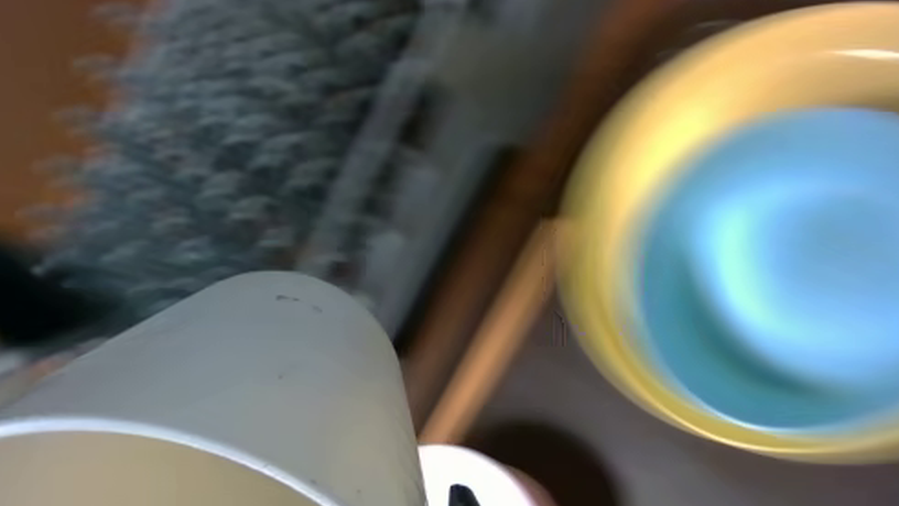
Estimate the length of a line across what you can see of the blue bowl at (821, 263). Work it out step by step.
True size ≈ 12.5 cm
Edges: (823, 109), (823, 429)
Size in the image = 429 − 109 = 320 px
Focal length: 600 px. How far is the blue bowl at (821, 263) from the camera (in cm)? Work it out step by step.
Distance from the camera = focal length × true size ÷ size in the image = 600 × 12.5 ÷ 320 = 23.4 cm
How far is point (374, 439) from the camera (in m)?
0.086
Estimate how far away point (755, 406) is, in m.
0.235
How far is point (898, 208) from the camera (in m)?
0.228
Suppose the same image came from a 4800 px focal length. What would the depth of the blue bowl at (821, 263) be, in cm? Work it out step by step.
Distance from the camera = focal length × true size ÷ size in the image = 4800 × 12.5 ÷ 320 = 187.5 cm
